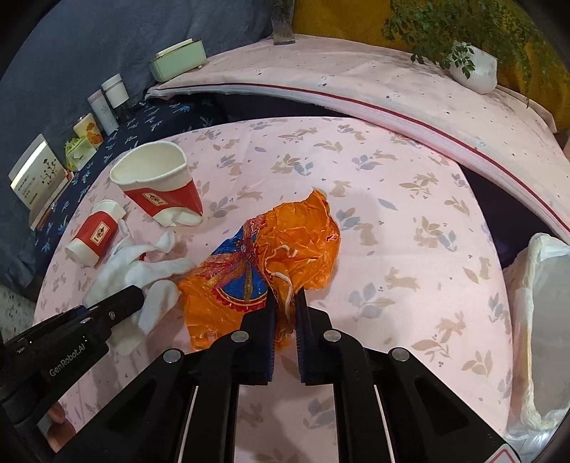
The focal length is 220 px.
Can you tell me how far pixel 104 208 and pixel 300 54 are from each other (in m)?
0.634

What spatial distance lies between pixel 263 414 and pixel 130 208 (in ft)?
0.934

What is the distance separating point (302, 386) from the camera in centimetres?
12.3

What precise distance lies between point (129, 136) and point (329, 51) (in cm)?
65.5

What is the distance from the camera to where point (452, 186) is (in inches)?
7.69

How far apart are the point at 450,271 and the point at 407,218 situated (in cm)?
6.3

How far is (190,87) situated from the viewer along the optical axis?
0.452m

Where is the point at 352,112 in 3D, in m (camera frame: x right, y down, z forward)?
(0.097, -0.187, 0.275)

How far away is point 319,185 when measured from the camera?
21.6cm

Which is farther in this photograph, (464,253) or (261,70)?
(261,70)

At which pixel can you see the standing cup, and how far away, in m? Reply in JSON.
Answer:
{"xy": [160, 189], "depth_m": 0.150}

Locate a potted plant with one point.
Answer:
(470, 68)

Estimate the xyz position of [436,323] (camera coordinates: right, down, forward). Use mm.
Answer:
(113, 63, 129)

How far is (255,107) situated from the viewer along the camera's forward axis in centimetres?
40.5

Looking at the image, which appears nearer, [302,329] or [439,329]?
[302,329]

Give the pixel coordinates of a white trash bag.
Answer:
(542, 303)

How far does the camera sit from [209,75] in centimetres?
41.0

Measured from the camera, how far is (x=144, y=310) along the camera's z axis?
12.6cm

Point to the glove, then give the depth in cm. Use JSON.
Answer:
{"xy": [143, 271], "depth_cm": 13.7}

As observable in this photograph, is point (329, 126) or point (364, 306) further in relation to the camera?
point (329, 126)

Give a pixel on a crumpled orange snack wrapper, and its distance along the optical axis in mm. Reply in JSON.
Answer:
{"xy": [285, 249], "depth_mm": 113}

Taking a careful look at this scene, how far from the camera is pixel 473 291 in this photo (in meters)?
0.133
